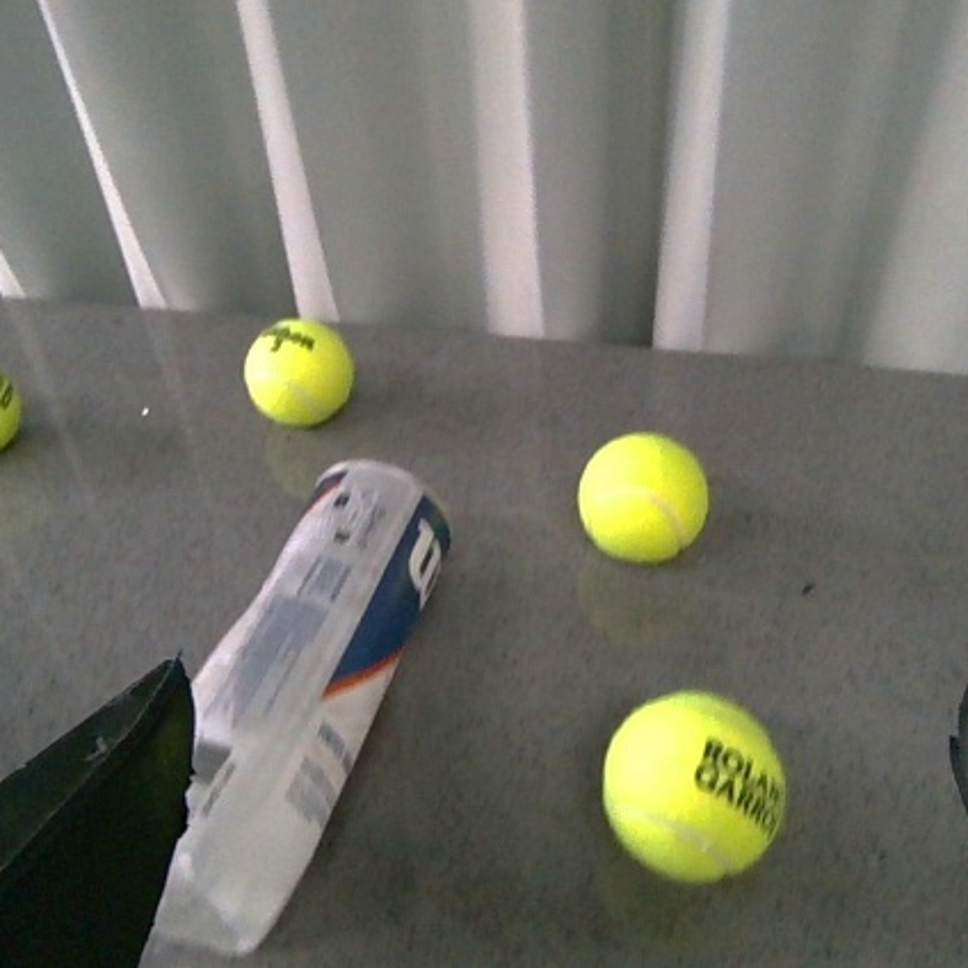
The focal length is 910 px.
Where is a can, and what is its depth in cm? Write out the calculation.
Pixel: (302, 683)
Endpoints: (176, 941), (389, 466)
Span in pixels = √((389 - 176)² + (941 - 466)²) = 521 px
Real span ≈ 22.1 cm
Distance from the camera = focal length × real span / span in pixels = 910 × 22.1 / 521 = 38.6 cm
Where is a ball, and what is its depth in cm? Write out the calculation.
Pixel: (692, 786)
Endpoints: (660, 696), (725, 877)
Span in pixels = √((725 - 660)² + (877 - 696)²) = 192 px
Real span ≈ 6.5 cm
Distance from the camera = focal length × real span / span in pixels = 910 × 6.5 / 192 = 30.8 cm
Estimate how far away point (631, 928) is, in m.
0.340
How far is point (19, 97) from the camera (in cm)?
67.6
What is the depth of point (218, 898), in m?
0.304
